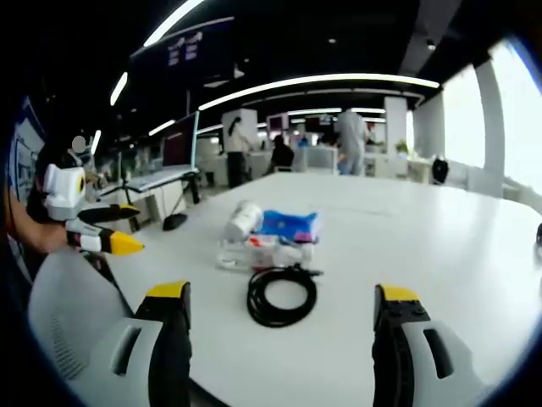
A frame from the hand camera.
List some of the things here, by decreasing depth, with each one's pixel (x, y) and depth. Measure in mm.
- computer monitor: [276, 123]; 3452 mm
- computer monitor: [320, 123]; 3226 mm
- green potted plant: [401, 147]; 2786 mm
- laptop: [179, 141]; 685 mm
- computer monitor: [179, 139]; 681 mm
- black computer mouse: [171, 222]; 484 mm
- white plastic bottle: [247, 217]; 396 mm
- blue plastic packet: [288, 227]; 393 mm
- black coiled cable: [259, 309]; 219 mm

